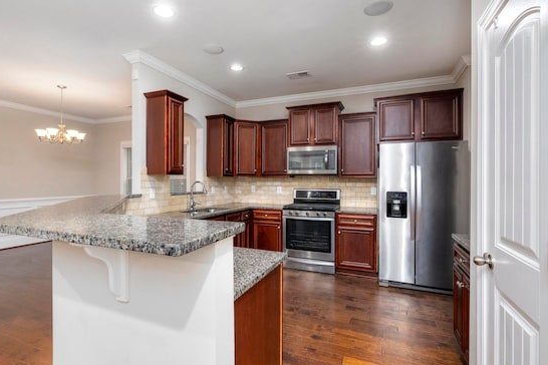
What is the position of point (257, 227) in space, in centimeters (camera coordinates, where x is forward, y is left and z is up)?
(447, 28, -71)

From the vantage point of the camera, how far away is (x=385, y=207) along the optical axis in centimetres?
361

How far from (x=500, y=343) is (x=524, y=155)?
2.77 feet

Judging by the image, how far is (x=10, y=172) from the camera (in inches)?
202

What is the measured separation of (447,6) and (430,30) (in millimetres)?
408

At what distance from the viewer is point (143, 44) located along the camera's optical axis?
3028mm

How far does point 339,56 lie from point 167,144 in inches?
91.2

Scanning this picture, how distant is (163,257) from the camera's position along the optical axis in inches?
36.9

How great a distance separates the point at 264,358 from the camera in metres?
1.39

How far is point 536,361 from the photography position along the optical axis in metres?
1.00

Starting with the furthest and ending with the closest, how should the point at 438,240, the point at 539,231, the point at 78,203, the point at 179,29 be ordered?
the point at 438,240
the point at 179,29
the point at 78,203
the point at 539,231

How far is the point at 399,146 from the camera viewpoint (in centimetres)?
353

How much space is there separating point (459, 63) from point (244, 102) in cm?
331

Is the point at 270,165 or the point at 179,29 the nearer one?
the point at 179,29

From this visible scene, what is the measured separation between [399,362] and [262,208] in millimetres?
2777

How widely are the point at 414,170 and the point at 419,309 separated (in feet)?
5.06

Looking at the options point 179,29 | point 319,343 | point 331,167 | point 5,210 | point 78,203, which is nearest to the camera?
point 78,203

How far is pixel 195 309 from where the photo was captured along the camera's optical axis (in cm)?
91

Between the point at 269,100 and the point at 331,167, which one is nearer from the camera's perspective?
the point at 331,167

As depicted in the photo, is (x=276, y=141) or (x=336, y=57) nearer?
(x=336, y=57)

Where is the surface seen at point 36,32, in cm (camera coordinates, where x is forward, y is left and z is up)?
(273, 243, 153)

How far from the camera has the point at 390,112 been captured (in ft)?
12.6

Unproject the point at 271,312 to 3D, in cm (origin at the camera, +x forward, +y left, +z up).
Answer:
(145, 2, -67)
